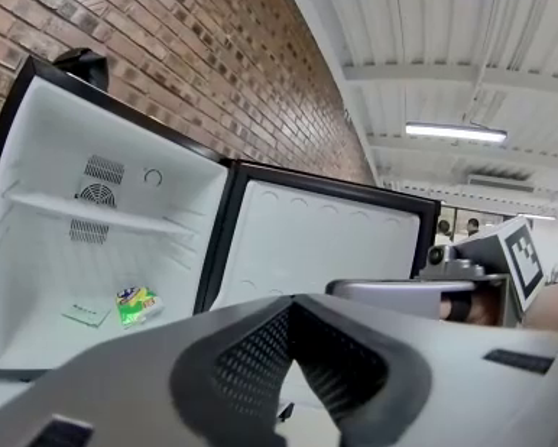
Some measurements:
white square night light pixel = No white square night light in this image.
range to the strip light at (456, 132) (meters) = 1.576
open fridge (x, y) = (99, 242)
